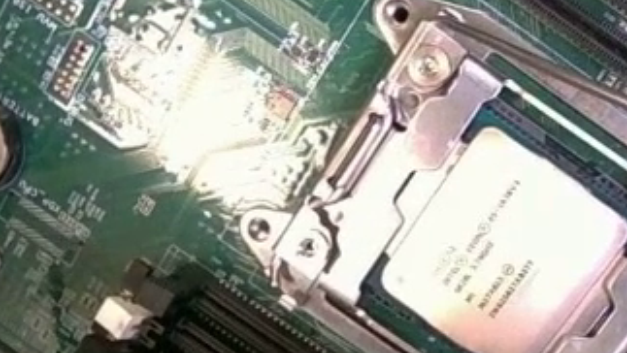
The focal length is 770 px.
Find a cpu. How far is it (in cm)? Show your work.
Pixel: (503, 249)
Edges: (443, 333), (564, 172)
Size in pixels = sqrt((564 - 443)^2 + (333 - 172)^2) = 201 px
Real size ≈ 4.2 cm
Depth = focal length * real size / size in pixels = 770 * 4.2 / 201 = 16.1 cm
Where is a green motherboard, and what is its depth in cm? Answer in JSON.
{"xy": [197, 8], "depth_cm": 16.3}
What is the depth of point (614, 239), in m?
0.15
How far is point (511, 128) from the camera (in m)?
0.16
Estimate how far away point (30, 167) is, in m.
0.17
